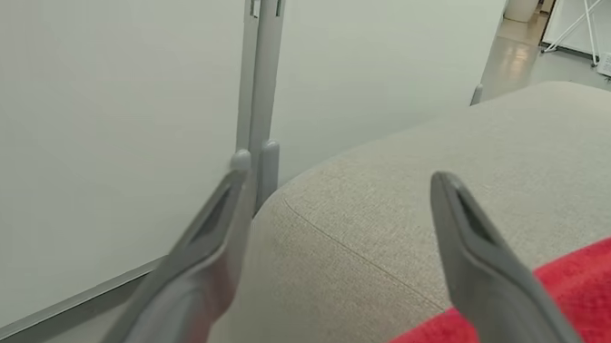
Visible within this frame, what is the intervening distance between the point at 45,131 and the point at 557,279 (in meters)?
0.548

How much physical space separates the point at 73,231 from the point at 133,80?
0.220m

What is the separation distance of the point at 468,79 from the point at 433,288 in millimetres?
1124

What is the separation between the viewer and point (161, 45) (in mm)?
589

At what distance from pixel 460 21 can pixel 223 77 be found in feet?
2.516

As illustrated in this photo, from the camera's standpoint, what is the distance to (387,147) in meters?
0.590

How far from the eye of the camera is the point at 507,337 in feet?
0.225

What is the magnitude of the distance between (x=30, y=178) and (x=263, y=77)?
0.372 m

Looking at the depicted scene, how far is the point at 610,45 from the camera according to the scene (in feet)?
11.103

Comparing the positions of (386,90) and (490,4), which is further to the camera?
(490,4)

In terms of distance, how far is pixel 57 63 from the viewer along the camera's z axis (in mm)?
506

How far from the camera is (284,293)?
461 millimetres

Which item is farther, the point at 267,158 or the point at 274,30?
the point at 267,158

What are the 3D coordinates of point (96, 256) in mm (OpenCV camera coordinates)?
(-299, 122, 654)

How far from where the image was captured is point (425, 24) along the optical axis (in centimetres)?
103.9

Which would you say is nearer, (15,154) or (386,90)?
(15,154)

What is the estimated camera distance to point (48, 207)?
1.871ft

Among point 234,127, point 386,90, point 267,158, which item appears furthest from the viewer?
point 386,90

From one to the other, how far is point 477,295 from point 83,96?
56.1 centimetres

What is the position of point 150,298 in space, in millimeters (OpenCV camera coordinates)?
(-25, 21, 75)

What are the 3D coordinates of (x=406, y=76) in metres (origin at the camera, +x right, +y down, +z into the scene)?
(0.250, -0.235, 1.077)

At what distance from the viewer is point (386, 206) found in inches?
18.11

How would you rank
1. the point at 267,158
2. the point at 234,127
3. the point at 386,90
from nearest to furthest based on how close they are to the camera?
the point at 234,127
the point at 267,158
the point at 386,90
